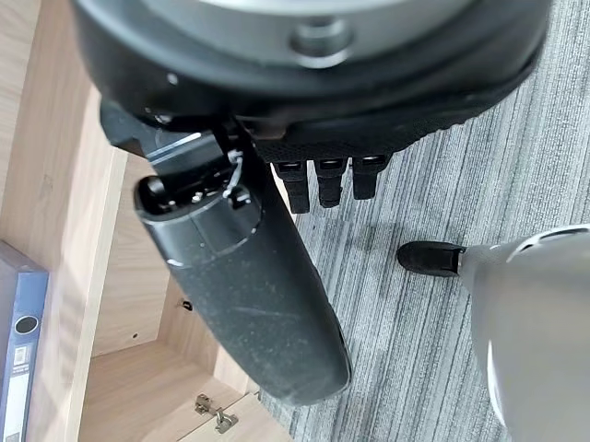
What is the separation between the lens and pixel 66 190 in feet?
1.220

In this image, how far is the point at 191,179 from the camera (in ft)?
0.208

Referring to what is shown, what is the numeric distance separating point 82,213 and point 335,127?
1.304 feet

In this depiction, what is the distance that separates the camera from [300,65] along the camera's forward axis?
0.149ft

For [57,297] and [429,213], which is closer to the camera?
[57,297]

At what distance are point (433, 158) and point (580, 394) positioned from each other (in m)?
0.539

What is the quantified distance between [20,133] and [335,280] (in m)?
0.649

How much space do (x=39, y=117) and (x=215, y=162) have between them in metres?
0.549

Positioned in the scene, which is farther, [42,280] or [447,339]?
[447,339]

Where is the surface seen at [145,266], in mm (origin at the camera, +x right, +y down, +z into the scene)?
(-366, 89, 691)

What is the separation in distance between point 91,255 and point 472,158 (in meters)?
0.653

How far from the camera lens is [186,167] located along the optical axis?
0.203ft

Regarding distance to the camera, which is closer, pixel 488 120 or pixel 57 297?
pixel 57 297

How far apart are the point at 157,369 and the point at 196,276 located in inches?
28.25

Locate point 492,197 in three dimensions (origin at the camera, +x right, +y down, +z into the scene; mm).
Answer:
(379, -63, 532)

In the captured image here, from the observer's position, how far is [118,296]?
0.651m

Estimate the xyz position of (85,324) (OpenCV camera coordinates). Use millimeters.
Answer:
(-252, 114, 339)

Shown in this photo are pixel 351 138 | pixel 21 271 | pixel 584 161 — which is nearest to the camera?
pixel 351 138

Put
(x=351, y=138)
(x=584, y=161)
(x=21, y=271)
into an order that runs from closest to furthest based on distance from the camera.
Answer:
(x=351, y=138)
(x=21, y=271)
(x=584, y=161)

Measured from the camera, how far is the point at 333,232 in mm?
669

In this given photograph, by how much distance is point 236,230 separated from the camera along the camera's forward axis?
0.193 ft

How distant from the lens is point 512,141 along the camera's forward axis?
0.526 m

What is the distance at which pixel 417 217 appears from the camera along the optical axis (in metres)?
0.585
